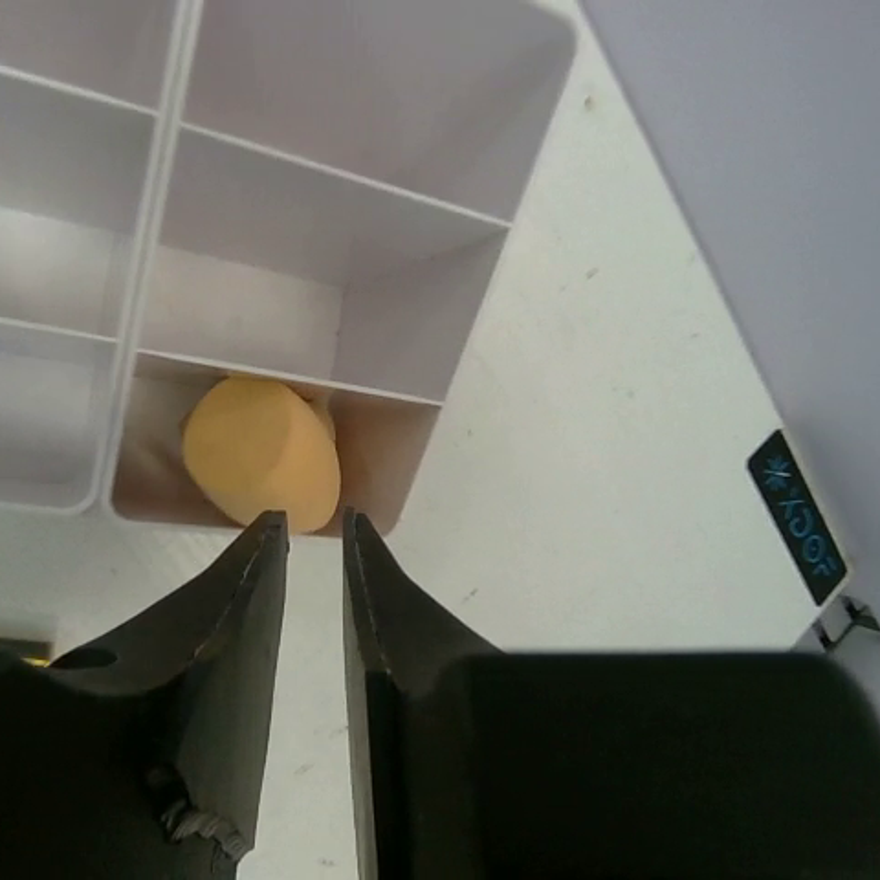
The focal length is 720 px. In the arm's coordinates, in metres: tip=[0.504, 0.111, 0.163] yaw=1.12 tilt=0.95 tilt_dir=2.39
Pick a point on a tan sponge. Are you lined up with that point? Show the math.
Tan sponge: at (263, 450)
Going straight down, the gripper lands at: (239, 509)
Error right in the picture ≈ 0.005 m
Error up in the picture ≈ 0.017 m
Picture right, in the arm's axes = (cos(yaw), sin(yaw)) = (cos(1.12), sin(1.12)) = (0.436, 0.900)
Picture up, in the arm's axes = (-sin(yaw), cos(yaw)) = (-0.900, 0.436)
Move = error right × picture right + error up × picture up = 0.005 × (0.436, 0.900) + 0.017 × (-0.900, 0.436) = (-0.013, 0.012) m
New position = tip + move = (0.504, 0.111) + (-0.013, 0.012) = (0.491, 0.123) m
Length of the move = √((-0.013)² + 0.012²) = 0.018 m
Lined up (within 0.02 m)? 0.018 < 0.02, so yes
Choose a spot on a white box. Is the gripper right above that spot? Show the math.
White box: at (132, 305)
Going straight down, the gripper lands at: (239, 509)
Error right in the picture ≈ -0.032 m
Error up in the picture ≈ 0.052 m
Picture right, in the arm's axes = (cos(yaw), sin(yaw)) = (cos(1.12), sin(1.12)) = (0.436, 0.900)
Picture up, in the arm's axes = (-sin(yaw), cos(yaw)) = (-0.900, 0.436)
Move = error right × picture right + error up × picture up = -0.032 × (0.436, 0.900) + 0.052 × (-0.900, 0.436) = (-0.061, -0.006) m
New position = tip + move = (0.504, 0.111) + (-0.061, -0.006) = (0.443, 0.105) m
Length of the move = √((-0.061)² + (-0.006)²) = 0.061 m
Lined up (within 0.02 m)? 0.061 ≥ 0.02, so no
